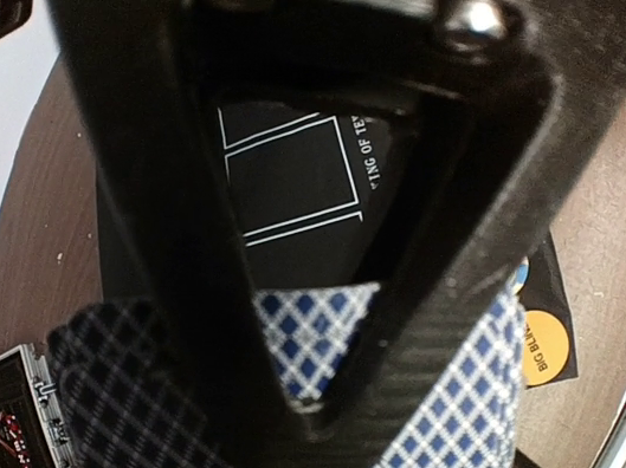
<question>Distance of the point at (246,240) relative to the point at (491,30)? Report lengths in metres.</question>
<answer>approximately 0.277 metres</answer>
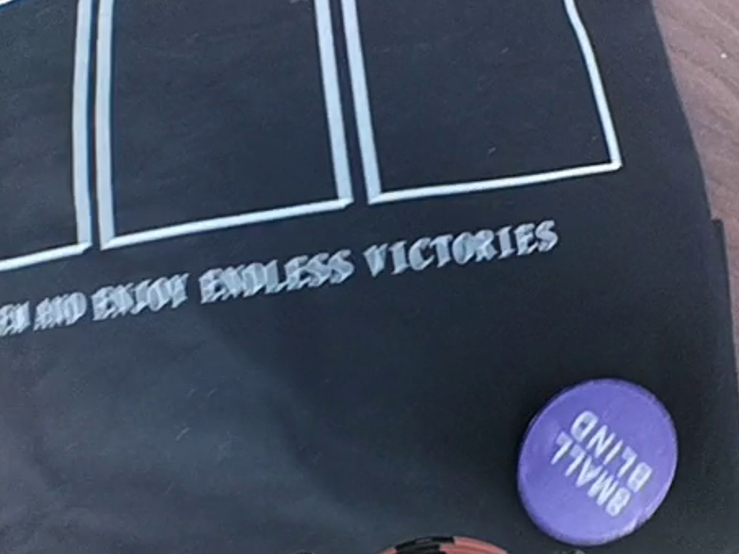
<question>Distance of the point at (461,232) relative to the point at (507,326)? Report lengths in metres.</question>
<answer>approximately 0.028 metres</answer>
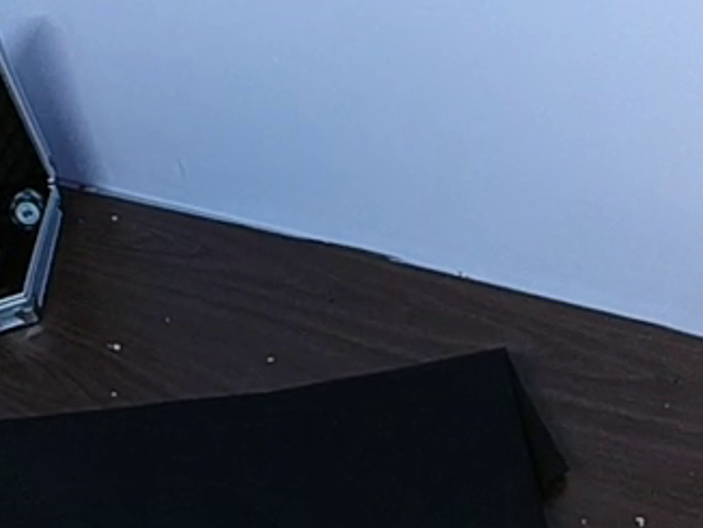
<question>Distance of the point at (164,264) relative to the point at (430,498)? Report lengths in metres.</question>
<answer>approximately 0.360 metres</answer>
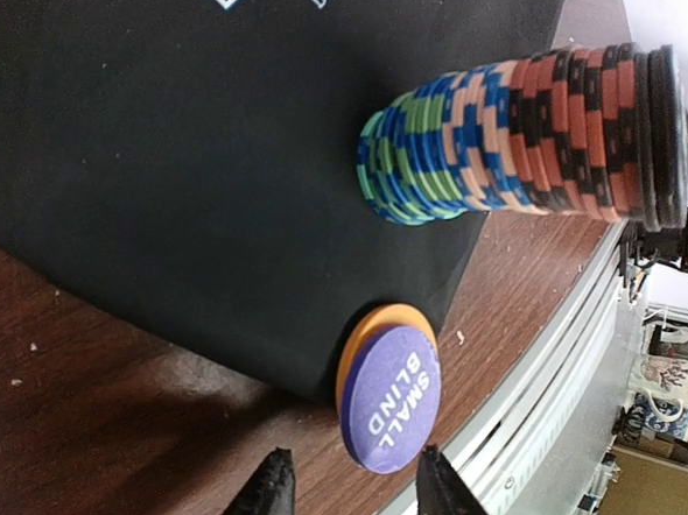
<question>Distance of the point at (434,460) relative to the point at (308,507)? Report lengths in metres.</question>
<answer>approximately 0.070 metres</answer>
